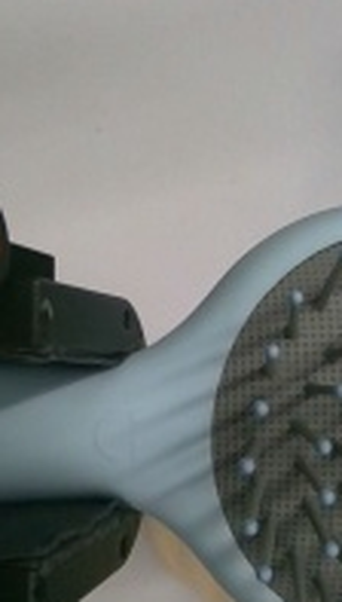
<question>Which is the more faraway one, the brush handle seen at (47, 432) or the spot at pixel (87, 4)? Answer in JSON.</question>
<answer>{"result": "spot at pixel (87, 4)"}</answer>
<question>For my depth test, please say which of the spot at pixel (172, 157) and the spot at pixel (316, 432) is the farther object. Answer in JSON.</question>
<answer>{"result": "spot at pixel (172, 157)"}</answer>
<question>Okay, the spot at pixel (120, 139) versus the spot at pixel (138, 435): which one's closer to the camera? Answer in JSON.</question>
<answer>{"result": "spot at pixel (138, 435)"}</answer>
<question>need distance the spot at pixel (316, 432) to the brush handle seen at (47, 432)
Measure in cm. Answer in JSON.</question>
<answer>{"result_cm": 3.4}</answer>
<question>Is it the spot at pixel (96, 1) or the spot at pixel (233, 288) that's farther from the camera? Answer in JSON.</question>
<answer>{"result": "spot at pixel (96, 1)"}</answer>
